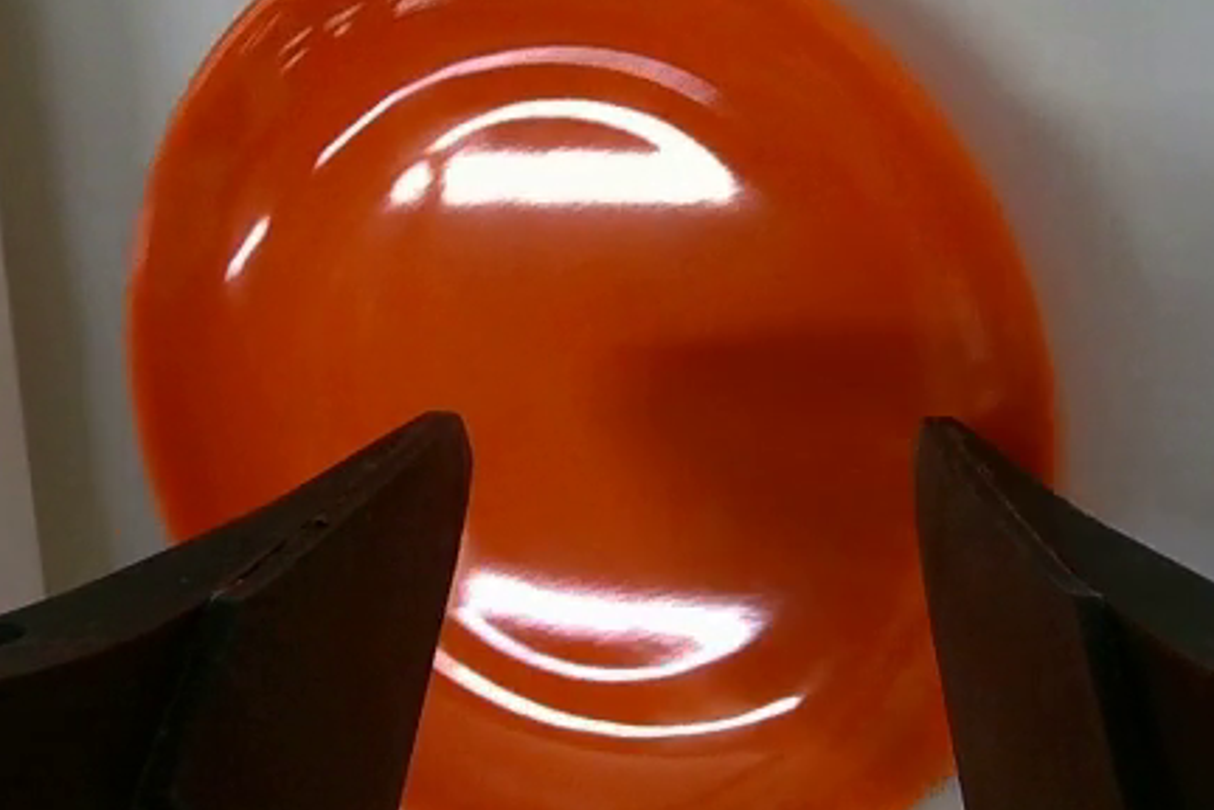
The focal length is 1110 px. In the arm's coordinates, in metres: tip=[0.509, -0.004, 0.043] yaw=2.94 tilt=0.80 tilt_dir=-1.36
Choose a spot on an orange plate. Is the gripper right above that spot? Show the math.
Orange plate: at (540, 164)
Spot straight below the gripper: (734, 408)
Error right in the picture ~ -0.031 m
Error up in the picture ~ 0.036 m
Picture right, in the arm's axes = (cos(yaw), sin(yaw)) = (cos(2.94), sin(2.94)) = (-0.980, 0.200)
Picture up, in the arm's axes = (-sin(yaw), cos(yaw)) = (-0.200, -0.980)
Move = error right * picture right + error up * picture up = -0.031 * (-0.980, 0.200) + 0.036 * (-0.200, -0.980) = (0.023, -0.041) m
Goal = tip + move = (0.509, -0.004) + (0.023, -0.041) = (0.532, -0.045) m
Distance to move = sqrt(0.023**2 + (-0.041)**2) = 0.047 m
Lined up (within 0.02 m)? 0.047 >= 0.02, so no
